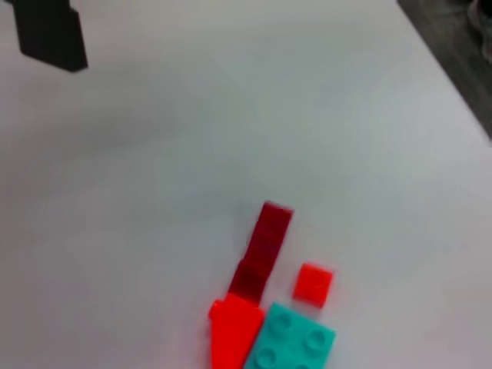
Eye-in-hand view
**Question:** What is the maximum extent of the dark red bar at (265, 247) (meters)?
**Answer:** It's 0.048 meters long.

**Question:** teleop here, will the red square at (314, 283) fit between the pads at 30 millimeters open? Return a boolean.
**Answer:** True

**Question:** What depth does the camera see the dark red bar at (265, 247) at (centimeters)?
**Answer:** Close to 22.4 centimeters.

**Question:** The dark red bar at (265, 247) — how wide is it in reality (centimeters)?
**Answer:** Looks like 1.5 centimeters.

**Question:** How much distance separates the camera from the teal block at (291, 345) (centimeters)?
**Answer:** Approximately 20.2 centimeters.

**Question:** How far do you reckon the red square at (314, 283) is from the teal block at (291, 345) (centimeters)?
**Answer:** Roughly 3.1 centimeters in a straight line.

